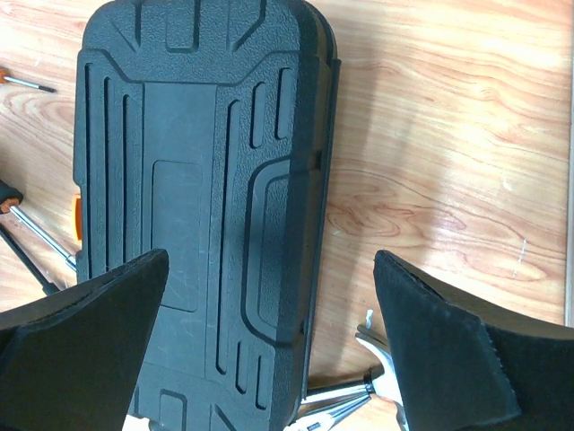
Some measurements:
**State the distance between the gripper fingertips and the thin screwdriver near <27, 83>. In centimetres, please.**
26.9cm

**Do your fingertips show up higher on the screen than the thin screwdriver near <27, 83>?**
no

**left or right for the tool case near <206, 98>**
left

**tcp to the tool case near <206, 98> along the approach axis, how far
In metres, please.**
0.070m

